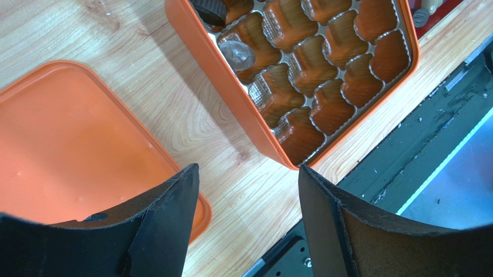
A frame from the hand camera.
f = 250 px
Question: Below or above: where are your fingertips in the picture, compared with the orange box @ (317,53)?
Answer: below

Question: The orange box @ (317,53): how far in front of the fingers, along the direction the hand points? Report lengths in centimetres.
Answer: 12.8

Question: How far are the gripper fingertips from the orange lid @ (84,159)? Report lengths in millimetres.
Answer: 140

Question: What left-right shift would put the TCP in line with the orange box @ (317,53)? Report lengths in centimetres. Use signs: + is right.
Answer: 6.2

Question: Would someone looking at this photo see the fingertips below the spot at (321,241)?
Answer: no

